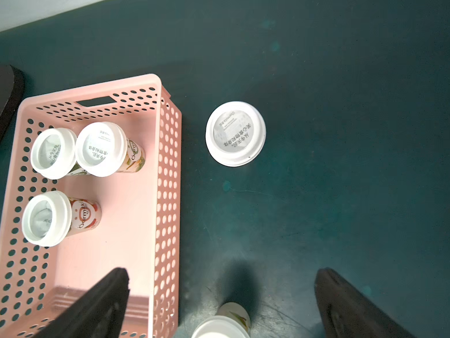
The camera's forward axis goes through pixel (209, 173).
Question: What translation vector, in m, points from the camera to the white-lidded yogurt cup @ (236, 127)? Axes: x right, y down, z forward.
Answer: [0.024, -0.048, 0.232]

